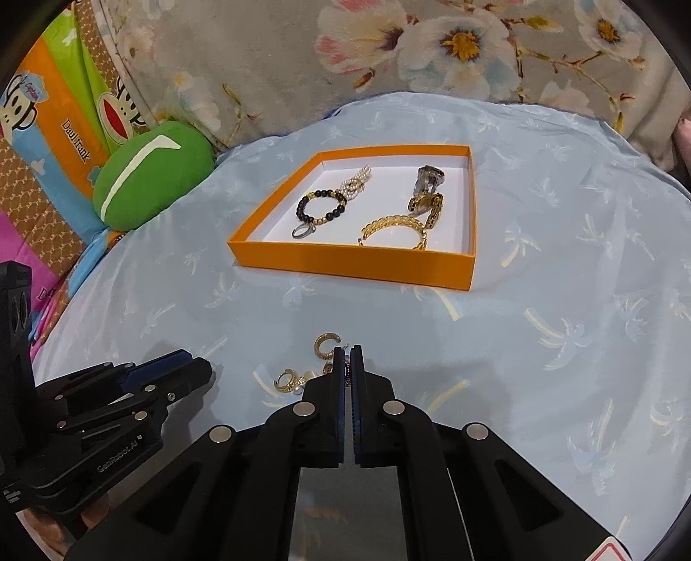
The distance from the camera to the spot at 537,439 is 3.7 in.
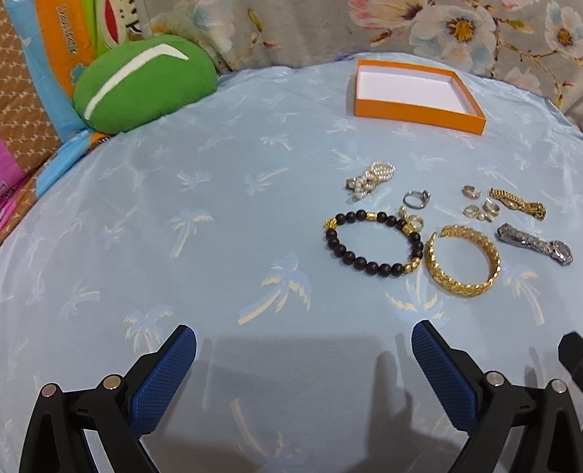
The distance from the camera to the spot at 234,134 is 13.4 in.
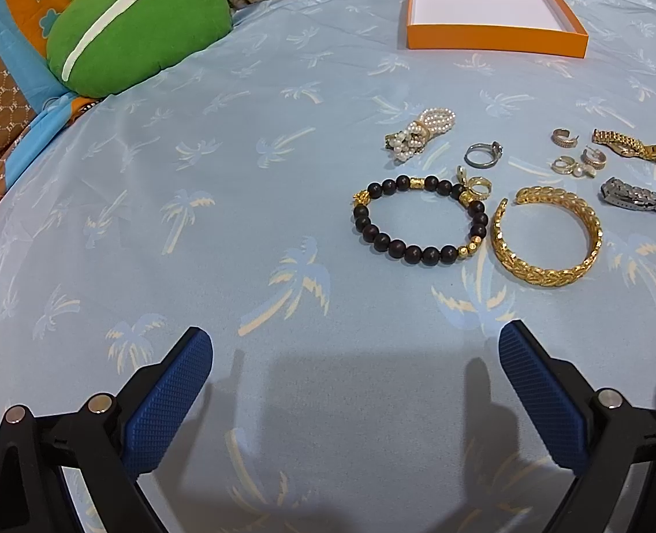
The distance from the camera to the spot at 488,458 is 4.0 in.
